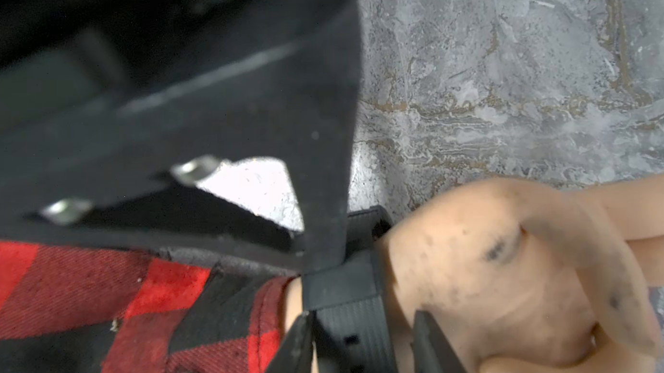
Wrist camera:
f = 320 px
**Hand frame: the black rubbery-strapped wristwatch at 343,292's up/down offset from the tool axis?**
14 mm up.

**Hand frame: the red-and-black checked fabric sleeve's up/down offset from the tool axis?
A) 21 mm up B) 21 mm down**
B)

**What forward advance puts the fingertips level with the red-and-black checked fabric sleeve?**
9 mm.

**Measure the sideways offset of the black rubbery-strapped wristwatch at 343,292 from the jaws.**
7 mm left.

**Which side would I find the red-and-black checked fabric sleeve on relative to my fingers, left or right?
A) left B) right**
A)

